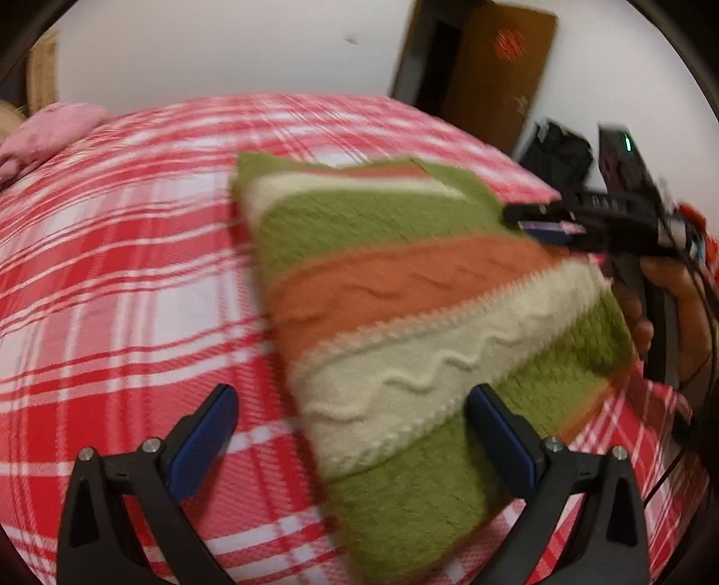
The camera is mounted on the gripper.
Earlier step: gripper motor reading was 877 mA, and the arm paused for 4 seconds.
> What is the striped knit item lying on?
The striped knit item is on a red and white plaid bed.
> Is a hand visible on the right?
Yes, holding a black device.
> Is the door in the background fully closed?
No, it's open.
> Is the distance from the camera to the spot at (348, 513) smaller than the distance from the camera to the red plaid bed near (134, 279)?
Yes
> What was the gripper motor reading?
877 mA
